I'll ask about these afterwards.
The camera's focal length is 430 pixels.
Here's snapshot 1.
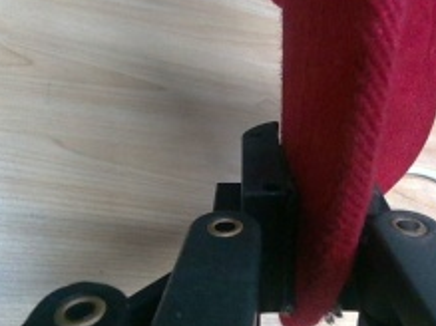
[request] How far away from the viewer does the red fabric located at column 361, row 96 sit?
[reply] 64 mm
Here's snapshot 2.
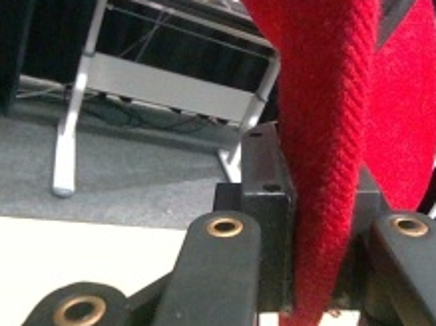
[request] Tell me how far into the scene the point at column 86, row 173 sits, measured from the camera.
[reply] 1660 mm
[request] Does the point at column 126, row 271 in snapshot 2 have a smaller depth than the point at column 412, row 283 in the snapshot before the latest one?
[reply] nope
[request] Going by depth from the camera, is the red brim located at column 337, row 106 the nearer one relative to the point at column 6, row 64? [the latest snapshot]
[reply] yep
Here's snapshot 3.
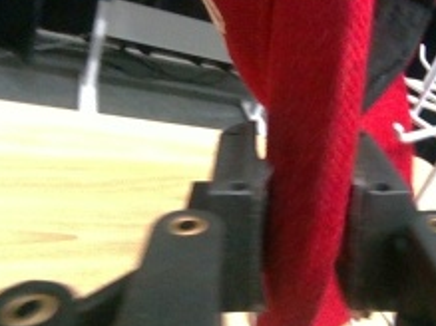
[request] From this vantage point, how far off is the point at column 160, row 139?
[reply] 501 mm
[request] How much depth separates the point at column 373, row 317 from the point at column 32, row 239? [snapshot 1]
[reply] 104 mm
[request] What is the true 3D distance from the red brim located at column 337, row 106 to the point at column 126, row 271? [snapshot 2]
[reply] 460 mm
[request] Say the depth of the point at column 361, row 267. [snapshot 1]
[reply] 80 mm
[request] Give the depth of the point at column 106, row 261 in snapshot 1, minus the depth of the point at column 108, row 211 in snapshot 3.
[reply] -194 mm
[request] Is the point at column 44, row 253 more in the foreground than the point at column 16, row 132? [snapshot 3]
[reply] yep
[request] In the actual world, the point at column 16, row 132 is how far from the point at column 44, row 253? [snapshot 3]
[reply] 157 mm
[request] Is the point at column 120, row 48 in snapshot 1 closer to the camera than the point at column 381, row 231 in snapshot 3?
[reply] nope
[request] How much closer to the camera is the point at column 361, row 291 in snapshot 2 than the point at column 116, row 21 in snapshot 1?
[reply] 196 mm
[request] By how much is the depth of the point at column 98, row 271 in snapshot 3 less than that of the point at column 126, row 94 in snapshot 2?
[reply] 1445 mm
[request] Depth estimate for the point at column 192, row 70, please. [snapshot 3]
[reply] 2288 mm
